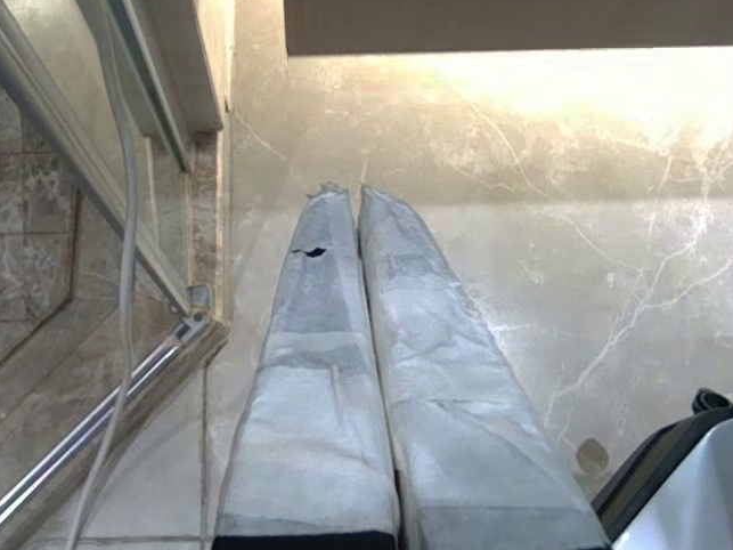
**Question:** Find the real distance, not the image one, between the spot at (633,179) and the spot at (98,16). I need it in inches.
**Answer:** about 20.3 inches

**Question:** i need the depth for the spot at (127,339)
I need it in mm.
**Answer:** about 575 millimetres

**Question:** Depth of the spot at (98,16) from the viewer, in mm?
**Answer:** about 373 millimetres

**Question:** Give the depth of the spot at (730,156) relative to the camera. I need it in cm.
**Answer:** about 72.2 centimetres

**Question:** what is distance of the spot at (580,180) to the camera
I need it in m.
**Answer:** about 0.703 metres

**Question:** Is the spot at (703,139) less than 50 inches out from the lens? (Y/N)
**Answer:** Y

